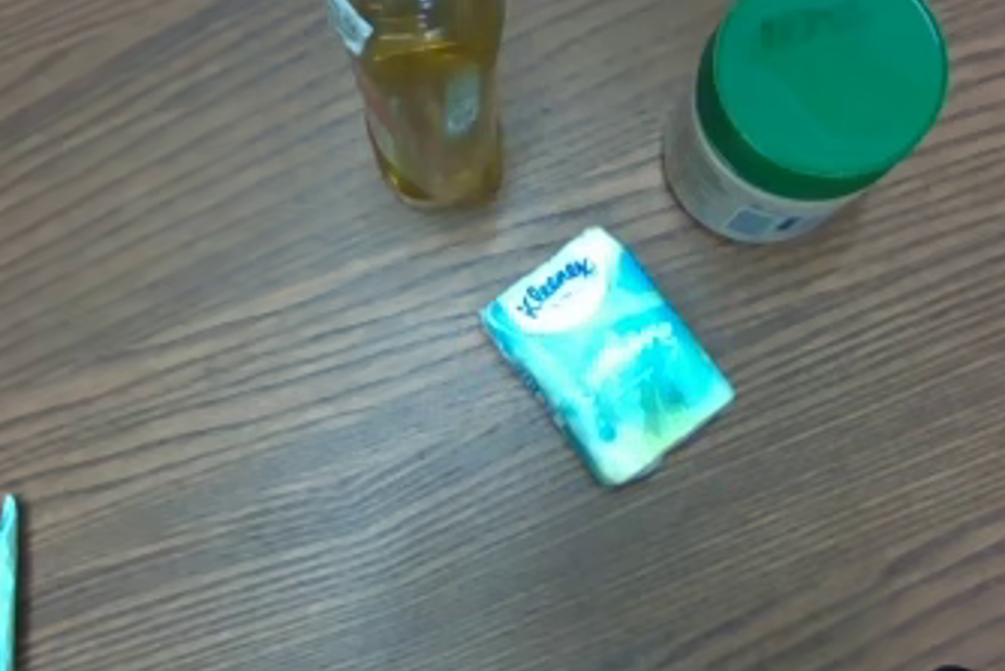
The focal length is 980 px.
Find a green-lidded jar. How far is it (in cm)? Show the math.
Position in the image: (813, 106)
Endpoints: (722, 23), (880, 180)
Span in pixels = √((880 - 722)² + (180 - 23)²) = 223 px
Physical span ≈ 6.2 cm
Distance from the camera = focal length × physical span / span in pixels = 980 × 6.2 / 223 = 27.2 cm
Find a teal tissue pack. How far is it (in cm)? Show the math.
Position in the image: (591, 335)
Endpoints: (539, 268), (675, 444)
Span in pixels = √((675 - 539)² + (444 - 268)²) = 222 px
Physical span ≈ 7.3 cm
Distance from the camera = focal length × physical span / span in pixels = 980 × 7.3 / 222 = 32.2 cm
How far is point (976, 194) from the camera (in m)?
0.35
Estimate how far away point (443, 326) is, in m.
0.35
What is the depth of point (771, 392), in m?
0.34
